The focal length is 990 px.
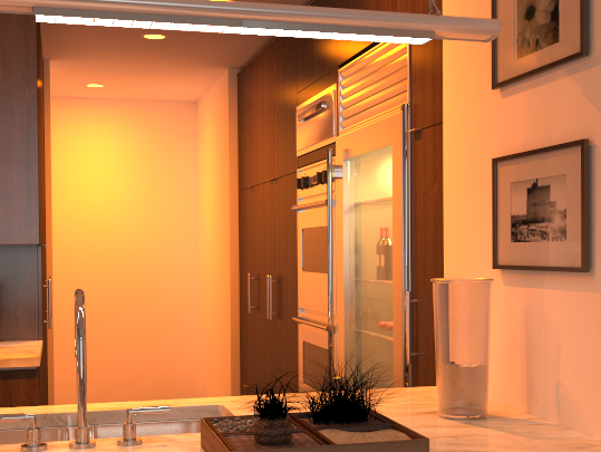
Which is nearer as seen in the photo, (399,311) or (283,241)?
(399,311)

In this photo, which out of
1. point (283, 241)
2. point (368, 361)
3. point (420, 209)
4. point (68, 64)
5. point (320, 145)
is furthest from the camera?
point (68, 64)

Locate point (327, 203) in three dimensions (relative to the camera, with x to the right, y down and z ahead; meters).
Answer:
(0.12, -0.10, 4.29)

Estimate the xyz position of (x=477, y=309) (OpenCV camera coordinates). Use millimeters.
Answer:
(437, 206, 2411)

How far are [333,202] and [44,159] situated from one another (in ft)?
8.09

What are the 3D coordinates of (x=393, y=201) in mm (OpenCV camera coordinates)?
(337, -89, 3585)

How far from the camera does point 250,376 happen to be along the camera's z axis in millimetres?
6468

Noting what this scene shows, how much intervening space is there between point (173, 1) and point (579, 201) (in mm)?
995

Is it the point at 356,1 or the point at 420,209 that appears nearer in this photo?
the point at 420,209

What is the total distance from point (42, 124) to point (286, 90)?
151cm

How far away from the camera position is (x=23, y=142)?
4.42m

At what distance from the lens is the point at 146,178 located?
27.4 ft

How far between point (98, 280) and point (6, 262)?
346cm

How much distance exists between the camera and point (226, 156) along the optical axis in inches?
274

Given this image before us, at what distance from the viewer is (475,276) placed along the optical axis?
9.26 feet

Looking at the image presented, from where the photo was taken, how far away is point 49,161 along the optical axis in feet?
21.7

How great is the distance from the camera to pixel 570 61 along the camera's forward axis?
2274mm

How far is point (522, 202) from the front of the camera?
2497 millimetres

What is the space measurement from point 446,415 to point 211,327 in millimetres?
5424

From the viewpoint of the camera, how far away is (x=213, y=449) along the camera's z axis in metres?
1.96

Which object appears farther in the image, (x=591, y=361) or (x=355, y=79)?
(x=355, y=79)

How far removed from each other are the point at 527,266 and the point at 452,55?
0.83 m

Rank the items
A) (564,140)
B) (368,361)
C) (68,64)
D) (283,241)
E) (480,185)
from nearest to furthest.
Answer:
(564,140) < (480,185) < (368,361) < (283,241) < (68,64)
